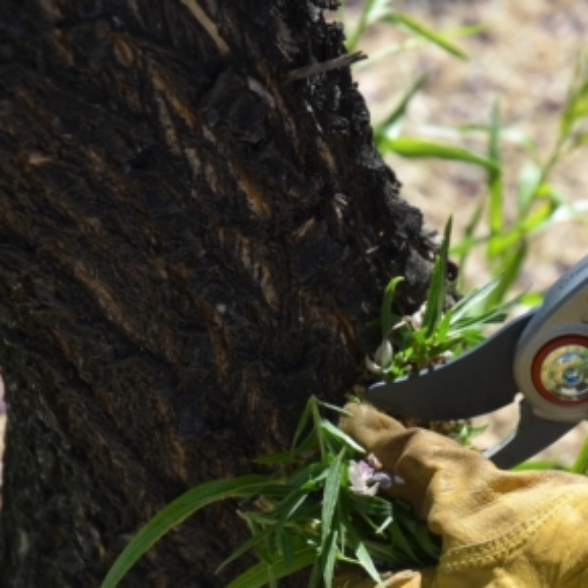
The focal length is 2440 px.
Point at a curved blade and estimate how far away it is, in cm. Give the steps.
Position in the image: (458, 381)
Endpoints: (381, 409), (532, 320)
Span in the image = √((532 - 381)² + (409 - 320)²) = 175 px
True span ≈ 5.9 cm
Distance = focal length · true span / span in the image = 2440 · 5.9 / 175 = 82.3 cm
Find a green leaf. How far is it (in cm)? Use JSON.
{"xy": [171, 521], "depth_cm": 78.6}
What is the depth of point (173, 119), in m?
0.733
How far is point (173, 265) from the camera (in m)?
0.760
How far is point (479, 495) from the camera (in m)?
0.766
